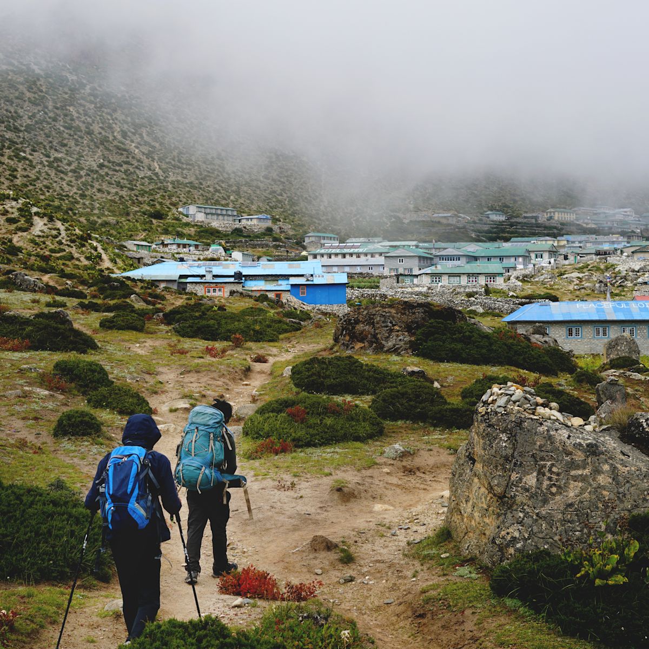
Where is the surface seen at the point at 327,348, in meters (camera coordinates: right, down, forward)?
(0.17, 1.33, 32.56)

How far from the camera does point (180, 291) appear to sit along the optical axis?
58625 mm

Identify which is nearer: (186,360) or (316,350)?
(186,360)

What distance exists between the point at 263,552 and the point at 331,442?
7.09 m

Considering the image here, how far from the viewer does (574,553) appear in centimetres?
684

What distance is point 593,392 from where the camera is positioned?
24.8m

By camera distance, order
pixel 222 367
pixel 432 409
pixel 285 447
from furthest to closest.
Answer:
pixel 222 367, pixel 432 409, pixel 285 447

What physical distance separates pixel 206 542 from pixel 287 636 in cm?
393

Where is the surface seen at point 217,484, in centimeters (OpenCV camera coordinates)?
(-146, 217, 782)

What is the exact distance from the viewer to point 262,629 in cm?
625

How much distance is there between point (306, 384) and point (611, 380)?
1124 centimetres

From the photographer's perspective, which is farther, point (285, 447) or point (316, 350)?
point (316, 350)

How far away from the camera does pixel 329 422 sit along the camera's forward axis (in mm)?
17375

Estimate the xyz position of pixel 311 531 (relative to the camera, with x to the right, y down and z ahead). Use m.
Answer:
(-0.24, 3.73, 10.37)

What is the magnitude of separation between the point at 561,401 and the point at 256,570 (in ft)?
47.2

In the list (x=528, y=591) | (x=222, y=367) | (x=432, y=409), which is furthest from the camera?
(x=222, y=367)

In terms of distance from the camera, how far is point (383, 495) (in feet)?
41.3

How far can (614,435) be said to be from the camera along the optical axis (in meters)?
8.40

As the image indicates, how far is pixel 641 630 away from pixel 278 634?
3.65 m

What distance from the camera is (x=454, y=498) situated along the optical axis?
9117mm

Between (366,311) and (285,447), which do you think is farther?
(366,311)

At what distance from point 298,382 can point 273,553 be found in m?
12.7

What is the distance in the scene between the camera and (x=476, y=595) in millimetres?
7125
